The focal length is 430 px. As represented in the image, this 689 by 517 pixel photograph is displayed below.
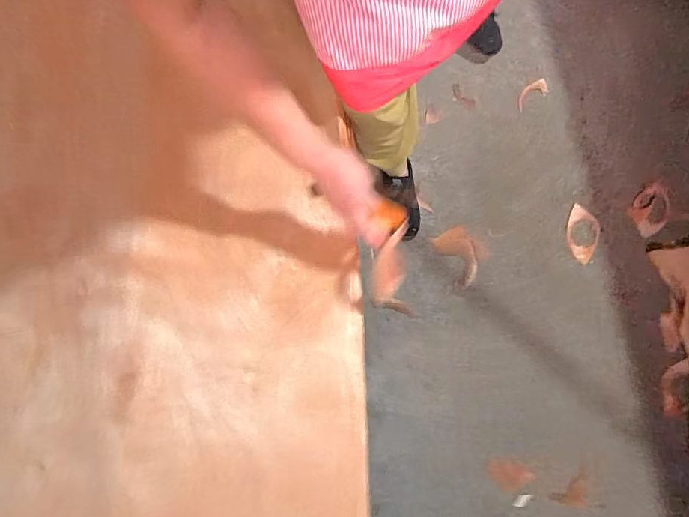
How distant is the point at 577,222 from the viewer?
3.511 feet

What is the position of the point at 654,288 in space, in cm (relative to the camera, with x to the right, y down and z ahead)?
(79.6, 7.6, 101.7)

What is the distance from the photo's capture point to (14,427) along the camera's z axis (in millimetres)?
712

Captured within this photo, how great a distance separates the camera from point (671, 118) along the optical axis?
113.0cm

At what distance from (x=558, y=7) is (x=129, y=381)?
1468 mm

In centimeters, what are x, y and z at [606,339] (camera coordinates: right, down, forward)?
(65.3, 20.1, 99.8)

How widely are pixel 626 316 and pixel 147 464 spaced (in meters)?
1.072

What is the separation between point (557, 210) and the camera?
108.3 centimetres

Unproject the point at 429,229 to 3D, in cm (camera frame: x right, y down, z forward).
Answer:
(23.2, -7.8, 113.3)

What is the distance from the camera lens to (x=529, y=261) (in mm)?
1064

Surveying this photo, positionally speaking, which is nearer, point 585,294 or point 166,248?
point 166,248

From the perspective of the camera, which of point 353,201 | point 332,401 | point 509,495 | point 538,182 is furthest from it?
point 538,182

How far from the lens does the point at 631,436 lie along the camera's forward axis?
945mm

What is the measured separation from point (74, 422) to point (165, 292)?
0.225m

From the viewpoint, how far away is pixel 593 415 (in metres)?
0.972

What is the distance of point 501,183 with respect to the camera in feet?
3.698

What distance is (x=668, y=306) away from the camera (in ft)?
3.258

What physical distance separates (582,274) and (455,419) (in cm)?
49.4

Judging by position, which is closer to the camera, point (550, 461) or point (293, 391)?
point (293, 391)

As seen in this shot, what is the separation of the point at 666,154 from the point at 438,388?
92.0 cm

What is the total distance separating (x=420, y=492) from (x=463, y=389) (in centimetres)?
25.4

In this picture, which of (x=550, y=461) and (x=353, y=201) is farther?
(x=550, y=461)

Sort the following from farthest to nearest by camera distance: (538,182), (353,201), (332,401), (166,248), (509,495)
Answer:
(538,182)
(509,495)
(166,248)
(332,401)
(353,201)
